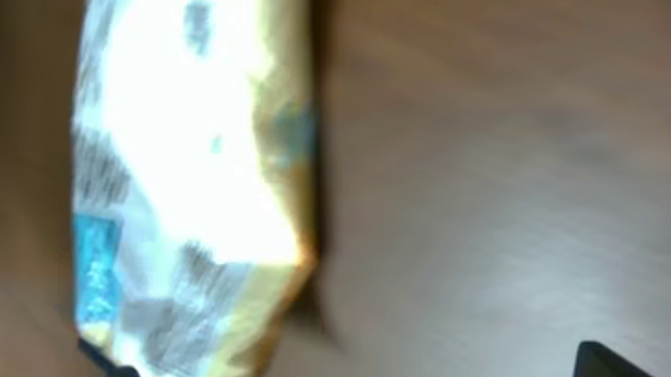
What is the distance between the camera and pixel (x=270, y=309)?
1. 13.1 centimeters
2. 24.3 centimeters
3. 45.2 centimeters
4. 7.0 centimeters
2. 24.3 centimeters
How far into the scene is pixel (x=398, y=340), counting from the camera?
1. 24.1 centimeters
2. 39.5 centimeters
1. 24.1 centimeters
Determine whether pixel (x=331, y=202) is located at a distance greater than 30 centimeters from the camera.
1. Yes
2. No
2. No
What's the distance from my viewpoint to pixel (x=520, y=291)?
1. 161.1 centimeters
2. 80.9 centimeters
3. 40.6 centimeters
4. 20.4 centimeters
4. 20.4 centimeters
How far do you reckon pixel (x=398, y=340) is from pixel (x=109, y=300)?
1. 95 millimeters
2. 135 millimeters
2. 135 millimeters
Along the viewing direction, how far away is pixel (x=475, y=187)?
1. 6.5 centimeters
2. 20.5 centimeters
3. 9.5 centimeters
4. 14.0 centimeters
2. 20.5 centimeters
